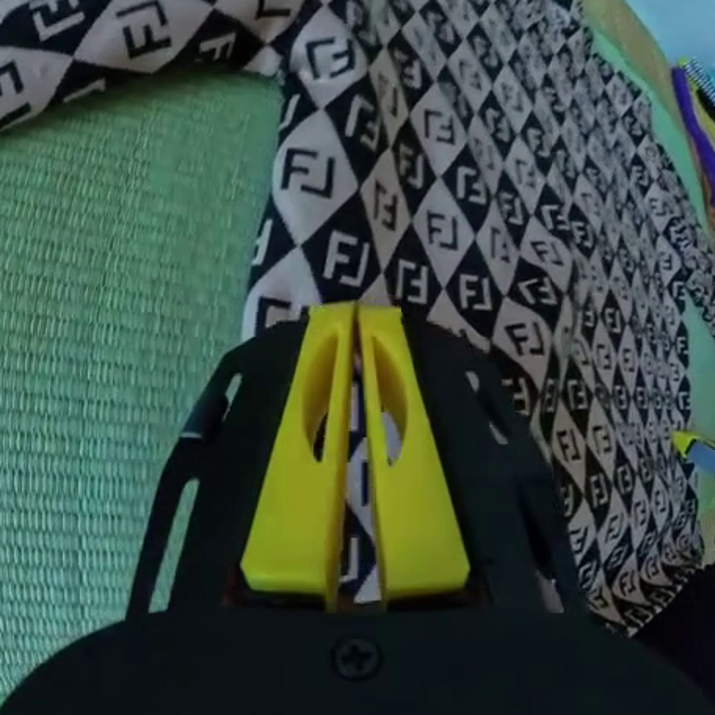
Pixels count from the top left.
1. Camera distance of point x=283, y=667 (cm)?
About 4.8 cm.
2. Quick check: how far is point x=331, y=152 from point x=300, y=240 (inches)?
About 2.0 in.
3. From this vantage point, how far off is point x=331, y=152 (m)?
About 0.204 m.
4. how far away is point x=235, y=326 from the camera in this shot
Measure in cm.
About 18.7 cm.
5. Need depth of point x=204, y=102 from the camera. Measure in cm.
About 18.7 cm.
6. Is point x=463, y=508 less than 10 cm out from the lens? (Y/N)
Y.
